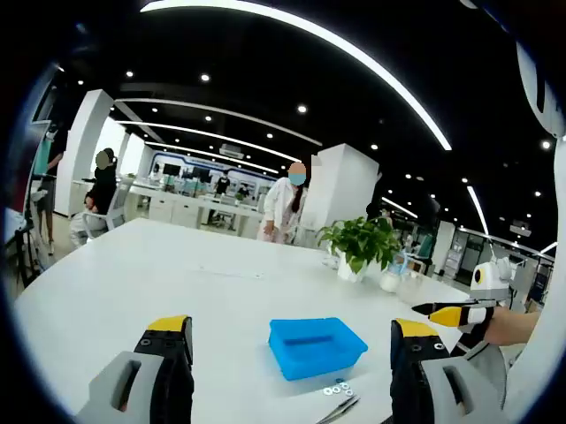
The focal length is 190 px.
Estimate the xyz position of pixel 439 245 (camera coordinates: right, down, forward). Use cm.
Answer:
(451.3, 46.5, 448.2)

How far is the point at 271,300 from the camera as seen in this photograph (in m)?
0.504

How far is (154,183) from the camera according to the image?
4080 millimetres

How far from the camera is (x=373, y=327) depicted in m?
0.460

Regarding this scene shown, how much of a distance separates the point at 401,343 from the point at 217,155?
575.0 cm

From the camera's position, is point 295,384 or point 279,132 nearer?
point 295,384

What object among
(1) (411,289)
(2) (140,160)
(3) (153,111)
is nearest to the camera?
(1) (411,289)

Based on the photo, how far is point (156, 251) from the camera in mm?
552

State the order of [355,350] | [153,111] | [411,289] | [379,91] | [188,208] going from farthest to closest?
[153,111] → [188,208] → [379,91] → [411,289] → [355,350]

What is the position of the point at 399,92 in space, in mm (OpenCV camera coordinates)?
(1052, -1374, 1248)

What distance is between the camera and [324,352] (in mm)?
327

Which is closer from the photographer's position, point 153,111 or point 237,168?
point 153,111

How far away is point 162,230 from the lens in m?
0.785

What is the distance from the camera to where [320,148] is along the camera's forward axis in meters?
4.038

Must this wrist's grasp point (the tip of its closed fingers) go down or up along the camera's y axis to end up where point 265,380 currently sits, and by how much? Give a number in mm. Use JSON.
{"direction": "down", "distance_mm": 183}

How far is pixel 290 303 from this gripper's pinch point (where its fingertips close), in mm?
433

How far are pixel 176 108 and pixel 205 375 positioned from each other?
15.714ft

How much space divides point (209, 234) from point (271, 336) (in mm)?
857

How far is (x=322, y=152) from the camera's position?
12.282 ft

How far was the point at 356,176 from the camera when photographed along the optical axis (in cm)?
326.0

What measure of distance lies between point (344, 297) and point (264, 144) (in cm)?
481.4

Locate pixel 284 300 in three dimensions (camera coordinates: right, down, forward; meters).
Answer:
(-0.027, 0.210, 0.526)

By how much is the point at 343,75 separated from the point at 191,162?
4721 millimetres

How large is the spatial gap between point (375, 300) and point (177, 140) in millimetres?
6200

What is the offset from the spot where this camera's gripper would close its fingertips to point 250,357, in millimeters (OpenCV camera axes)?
(-80, 169, 155)

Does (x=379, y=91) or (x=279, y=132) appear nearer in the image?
(x=379, y=91)

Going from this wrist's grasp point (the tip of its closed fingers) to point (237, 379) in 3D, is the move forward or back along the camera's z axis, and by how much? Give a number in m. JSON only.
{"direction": "forward", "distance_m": 0.096}
